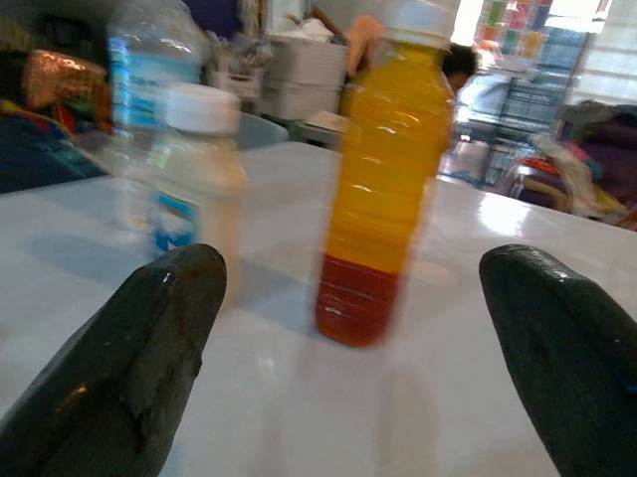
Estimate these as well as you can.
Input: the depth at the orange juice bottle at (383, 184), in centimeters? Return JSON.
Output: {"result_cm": 21.7}
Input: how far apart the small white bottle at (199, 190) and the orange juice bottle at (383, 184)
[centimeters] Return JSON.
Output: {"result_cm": 10.2}
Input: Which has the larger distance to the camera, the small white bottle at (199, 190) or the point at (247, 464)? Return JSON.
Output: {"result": "small white bottle at (199, 190)"}
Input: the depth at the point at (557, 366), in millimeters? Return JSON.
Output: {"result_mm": 70}
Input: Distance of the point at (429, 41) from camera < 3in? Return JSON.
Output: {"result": false}
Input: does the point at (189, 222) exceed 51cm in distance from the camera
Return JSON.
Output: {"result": false}
